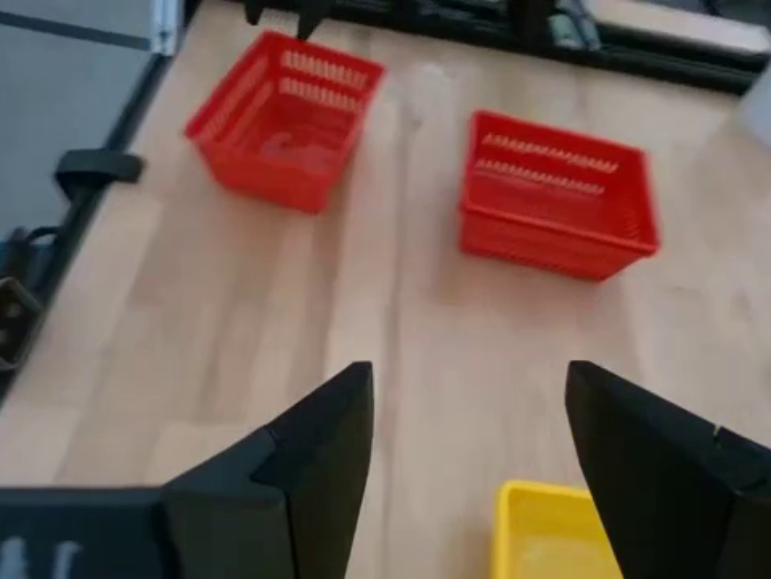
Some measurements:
1. Please find the distance between the yellow basket at (551, 546) and the gripper's fingertips. Report lengths in millimeters. Format: JSON
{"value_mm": 242}
2. Determine the axial distance between the fingertips and the red basket at (273, 129). Report lengths in millimeters. Format: JSON
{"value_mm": 388}
3. The red basket at (273, 129) is to the right of the end effector, true? Format: JSON
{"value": false}
4. My hand camera: how far up or down to the red basket at (273, 129) from my aim? Report lengths in millimeters. Format: JSON Use signs: + is down.
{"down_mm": -30}
